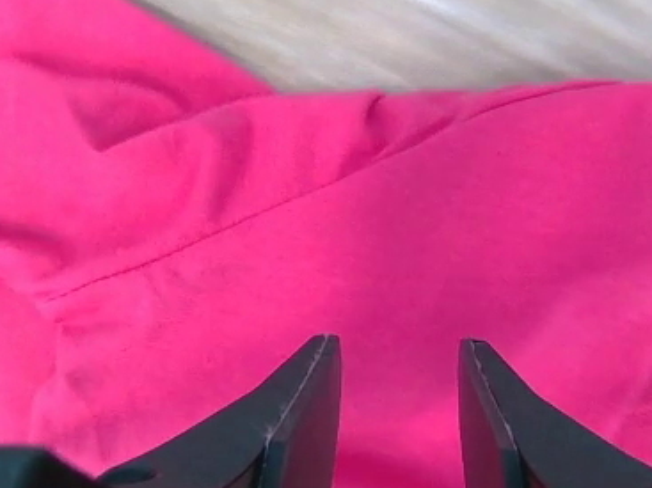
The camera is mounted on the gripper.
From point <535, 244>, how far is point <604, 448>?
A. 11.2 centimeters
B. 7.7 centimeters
A. 11.2 centimeters
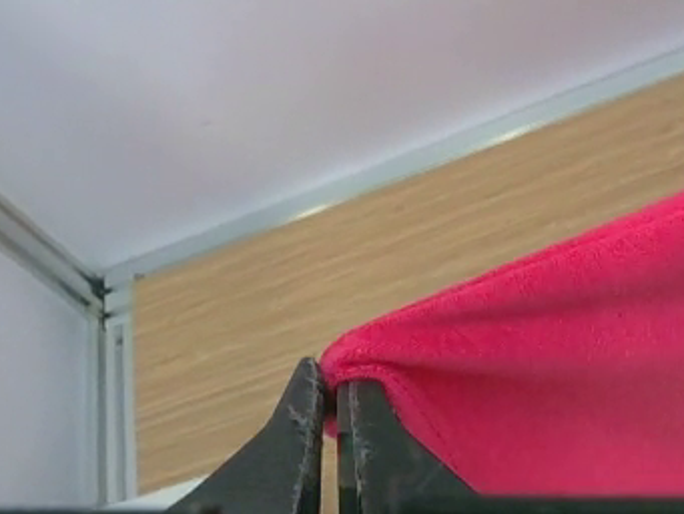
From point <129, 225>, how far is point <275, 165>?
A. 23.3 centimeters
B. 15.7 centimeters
B. 15.7 centimeters
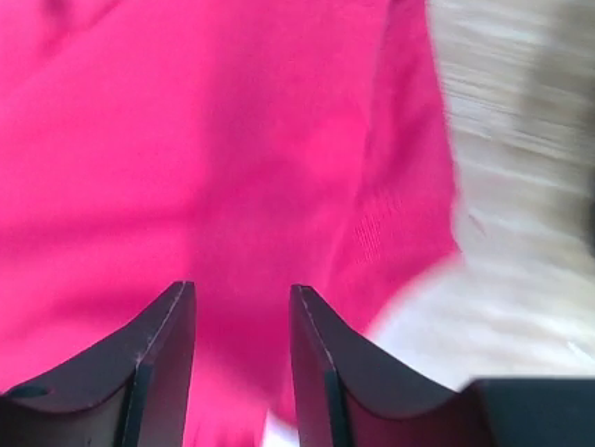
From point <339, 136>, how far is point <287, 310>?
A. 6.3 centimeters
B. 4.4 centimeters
A. 6.3 centimeters
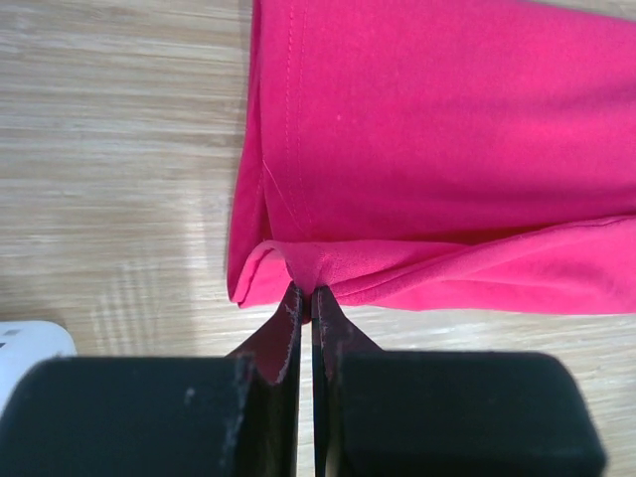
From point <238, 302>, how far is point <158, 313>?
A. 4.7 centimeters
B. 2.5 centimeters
A. 4.7 centimeters
